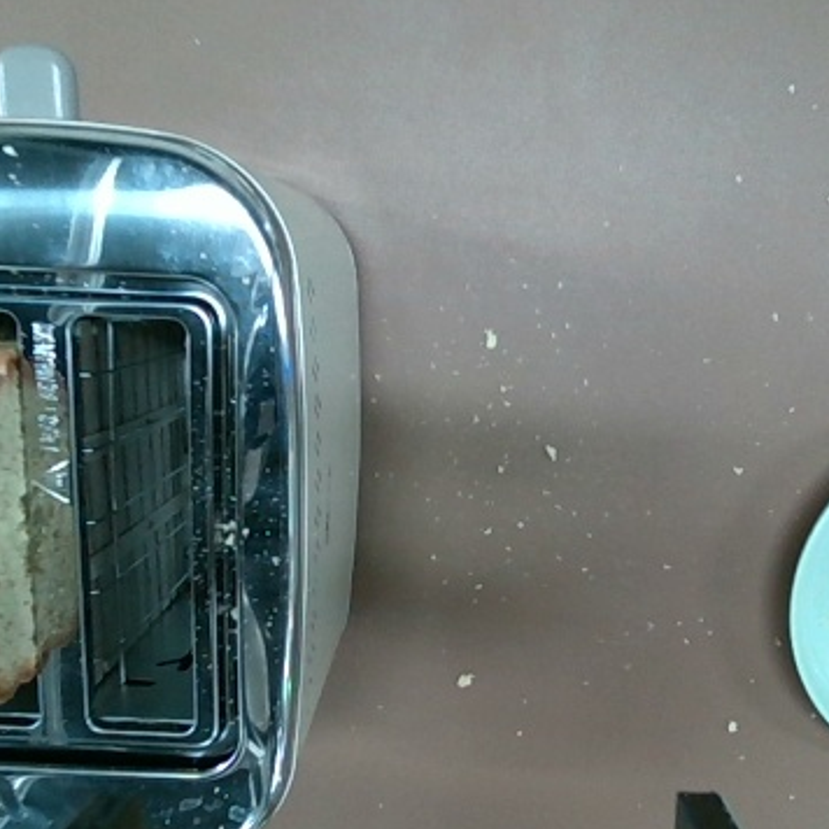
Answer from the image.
Query: What's the sideways direction that gets the gripper clear of the toaster @ <173, 292>?
1) left
2) right
Result: 2)
Query: Would a 0.2 meters advance along the gripper axis move the fingertips beyond the level of the toaster @ <173, 292>?
1) Yes
2) No
Result: 1)
Query: In the camera frame, which vertical direction should the end effector take to avoid the toaster @ <173, 292>: down or up?
1) down
2) up
Result: 1)
